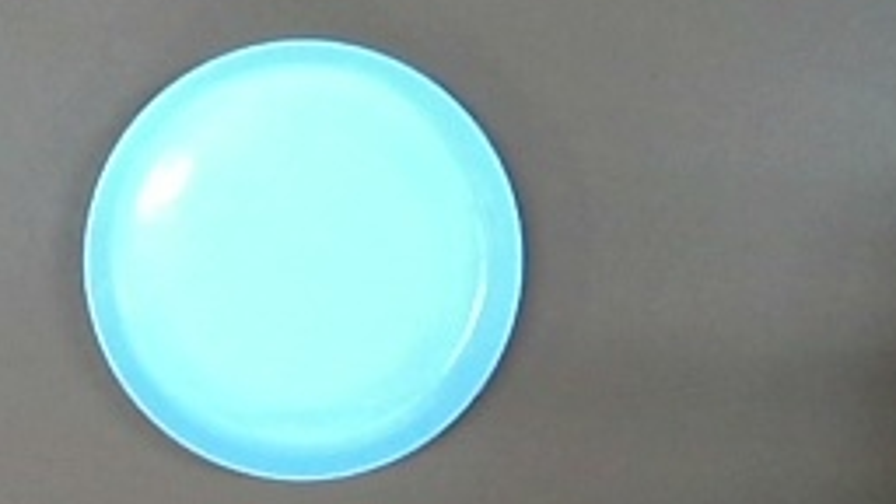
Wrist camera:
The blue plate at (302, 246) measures 18.7 cm across.
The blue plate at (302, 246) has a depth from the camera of 58.8 cm.
